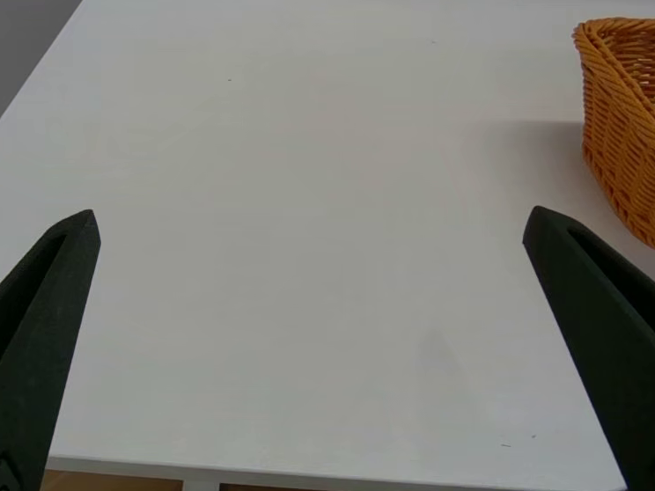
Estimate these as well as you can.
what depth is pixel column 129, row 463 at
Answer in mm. 261 mm
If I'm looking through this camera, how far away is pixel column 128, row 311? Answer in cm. 32.0 cm
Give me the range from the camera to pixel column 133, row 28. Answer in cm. 54.8 cm
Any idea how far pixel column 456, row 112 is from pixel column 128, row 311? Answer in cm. 32.6 cm
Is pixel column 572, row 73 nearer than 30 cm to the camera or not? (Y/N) N
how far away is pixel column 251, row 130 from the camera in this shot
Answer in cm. 45.2 cm
